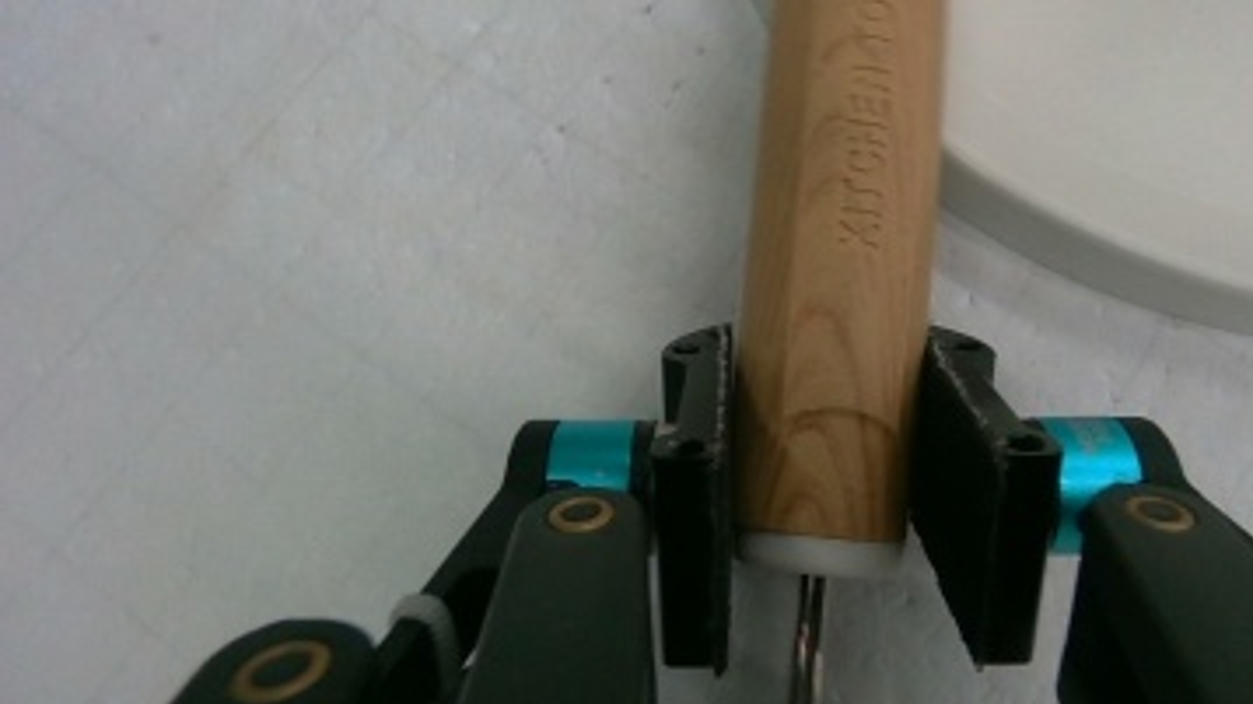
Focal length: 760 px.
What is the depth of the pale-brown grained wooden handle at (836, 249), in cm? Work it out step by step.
Actual size ≈ 2.0 cm
Edges: (751, 241), (929, 258)
Size in the image = √((929 − 751)² + (258 − 241)²) = 179 px
Depth = focal length × actual size / size in the image = 760 × 2.0 / 179 = 8.5 cm
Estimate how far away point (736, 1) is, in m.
0.127
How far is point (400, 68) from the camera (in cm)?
12.8
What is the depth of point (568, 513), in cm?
7.1
